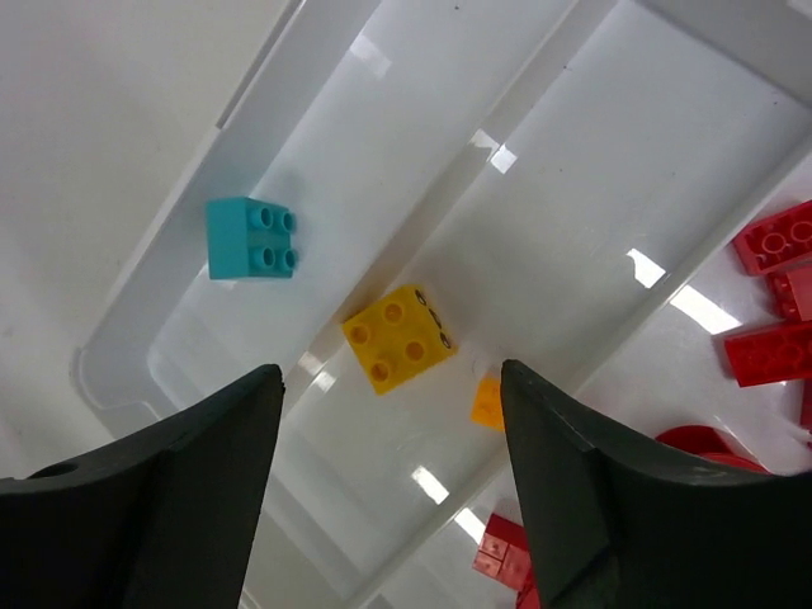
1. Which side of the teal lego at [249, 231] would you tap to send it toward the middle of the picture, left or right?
Left.
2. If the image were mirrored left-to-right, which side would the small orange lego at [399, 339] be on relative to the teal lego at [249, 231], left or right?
Left.
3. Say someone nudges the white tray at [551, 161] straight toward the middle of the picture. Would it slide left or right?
Left.
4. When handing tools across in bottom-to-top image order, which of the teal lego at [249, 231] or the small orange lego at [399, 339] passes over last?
The teal lego.
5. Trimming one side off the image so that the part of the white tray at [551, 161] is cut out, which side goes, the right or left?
Right.
